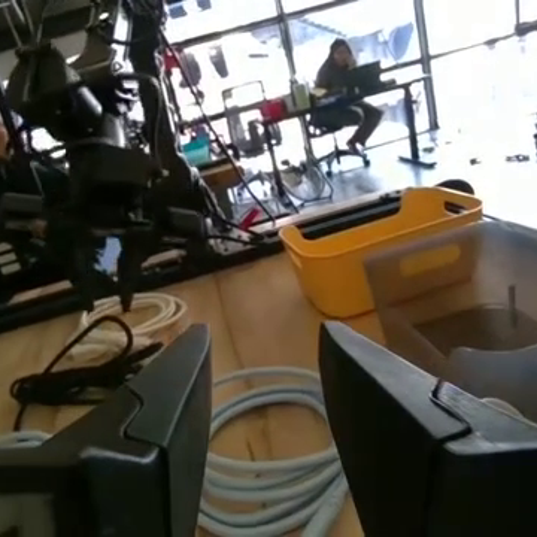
Prompt: how far left-right is the grey translucent bin located at <528, 315> relative to the hand
A) left by 25.0 centimetres
B) right by 25.0 centimetres
Response: B

Prompt: which way to nudge the arm for the yellow bin located at <327, 258>, left or right
A) left
B) right
Response: B

Prompt: how far forward must the claw go to be level with the yellow bin located at <327, 258>
A) 70.7 centimetres
B) 36.0 centimetres
Response: B

Prompt: How far should I advance the hand so its fingertips are level with the grey translucent bin located at <528, 315>?
A) 41.3 centimetres
B) 28.6 centimetres
Response: B

